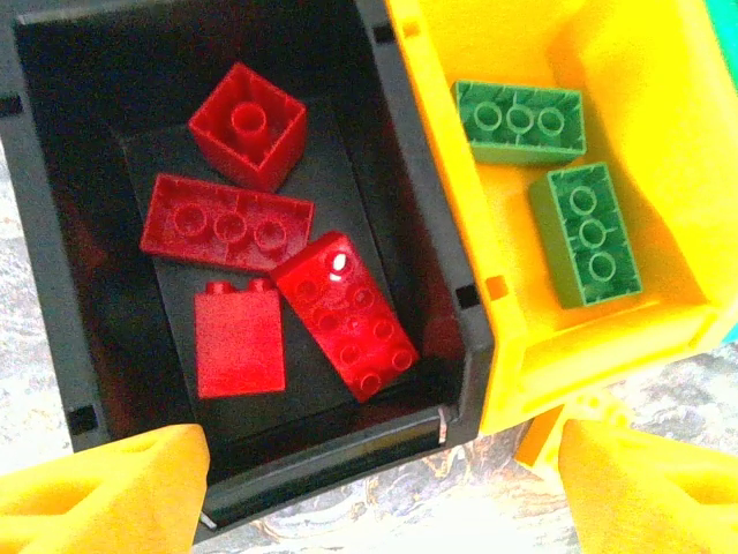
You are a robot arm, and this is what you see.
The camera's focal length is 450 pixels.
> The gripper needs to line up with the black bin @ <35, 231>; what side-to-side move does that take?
9 centimetres left
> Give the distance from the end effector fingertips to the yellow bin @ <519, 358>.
approx. 7 centimetres
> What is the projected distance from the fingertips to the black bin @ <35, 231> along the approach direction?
approx. 5 centimetres
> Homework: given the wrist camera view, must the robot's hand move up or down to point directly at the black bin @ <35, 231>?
up
